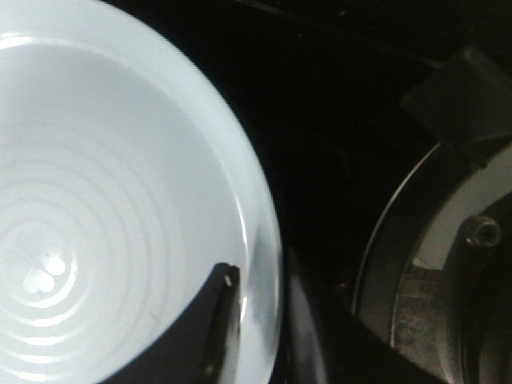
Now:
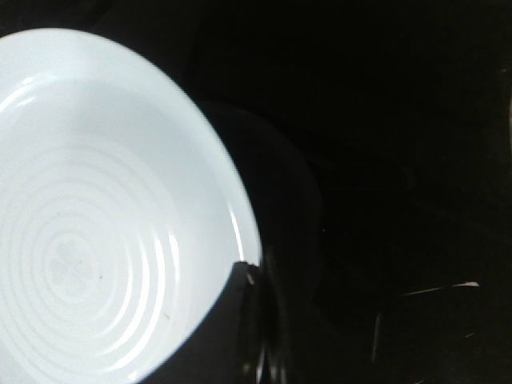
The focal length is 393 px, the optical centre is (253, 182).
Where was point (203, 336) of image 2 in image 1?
on the gripper
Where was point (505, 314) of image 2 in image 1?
out of view
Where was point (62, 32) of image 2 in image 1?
out of view
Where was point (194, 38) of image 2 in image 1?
out of view
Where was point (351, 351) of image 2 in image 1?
on the gripper
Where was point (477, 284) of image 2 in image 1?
out of view
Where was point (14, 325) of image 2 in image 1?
out of view
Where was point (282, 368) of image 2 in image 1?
on the gripper
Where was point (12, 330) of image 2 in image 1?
out of view
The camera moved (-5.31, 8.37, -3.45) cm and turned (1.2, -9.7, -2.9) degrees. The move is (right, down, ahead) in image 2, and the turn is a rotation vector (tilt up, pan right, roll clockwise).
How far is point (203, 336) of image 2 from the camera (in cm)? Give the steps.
In image 1: it moves with the camera, so can't triangulate
Estimated depth ≈ 7.6 cm
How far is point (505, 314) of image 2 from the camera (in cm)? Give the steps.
In image 1: out of view, so can't triangulate
Estimated depth ≈ 16.5 cm
